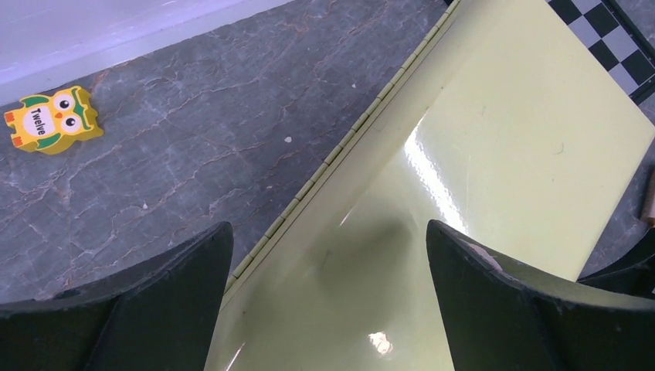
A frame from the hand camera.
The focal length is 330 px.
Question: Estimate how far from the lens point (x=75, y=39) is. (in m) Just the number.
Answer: 0.34

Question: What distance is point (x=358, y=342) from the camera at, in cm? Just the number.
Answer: 15

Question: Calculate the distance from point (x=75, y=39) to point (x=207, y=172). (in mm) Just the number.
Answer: 196

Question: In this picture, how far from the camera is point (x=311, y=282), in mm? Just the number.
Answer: 146

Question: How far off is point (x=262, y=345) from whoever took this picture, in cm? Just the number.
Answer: 14

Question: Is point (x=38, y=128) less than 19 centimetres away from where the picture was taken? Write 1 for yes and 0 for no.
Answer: 0

